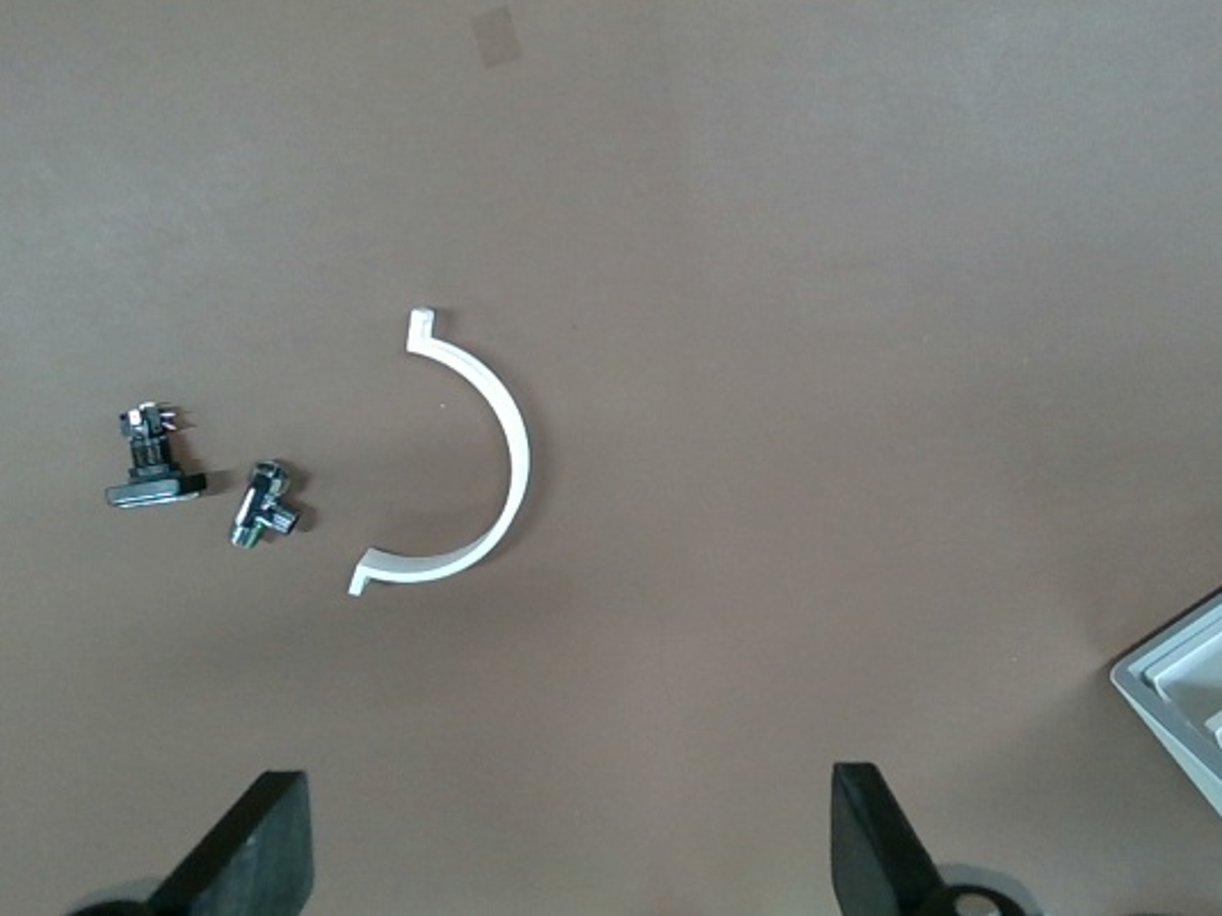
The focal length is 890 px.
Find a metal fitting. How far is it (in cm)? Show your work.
Pixel: (261, 512)
Endpoints: (242, 498), (298, 518)
Size in pixels = sqrt((298 - 242)^2 + (518 - 498)^2) = 59 px
Actual size: about 3.7 cm
Depth = focal length * actual size / size in pixels = 890 * 3.7 / 59 = 55.8 cm
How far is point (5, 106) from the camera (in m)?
0.54
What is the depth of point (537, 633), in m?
0.60
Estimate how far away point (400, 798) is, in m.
0.64
